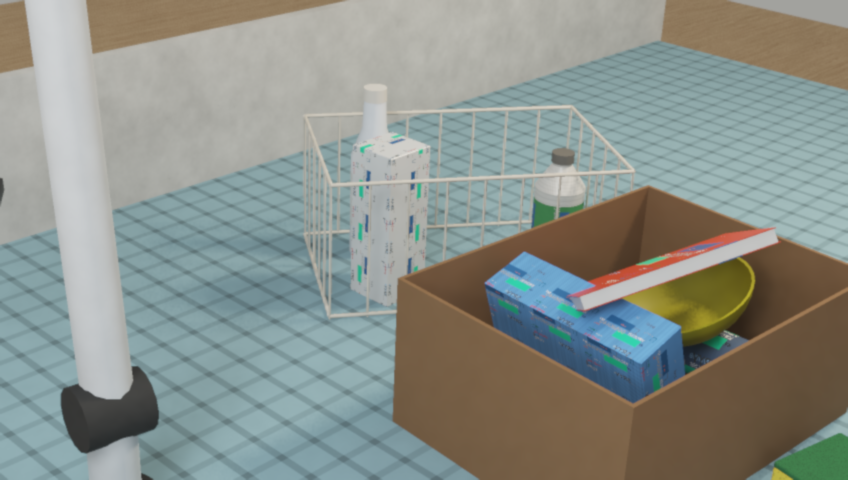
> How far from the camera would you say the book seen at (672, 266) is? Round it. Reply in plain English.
1.2 m.
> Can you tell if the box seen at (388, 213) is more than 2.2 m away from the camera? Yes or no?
no
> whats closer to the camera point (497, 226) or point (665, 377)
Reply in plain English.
Point (665, 377) is closer to the camera.
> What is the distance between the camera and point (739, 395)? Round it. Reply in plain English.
Looks like 1.1 m.
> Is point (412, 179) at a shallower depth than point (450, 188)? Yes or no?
yes
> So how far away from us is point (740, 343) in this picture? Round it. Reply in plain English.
Roughly 1.3 m.
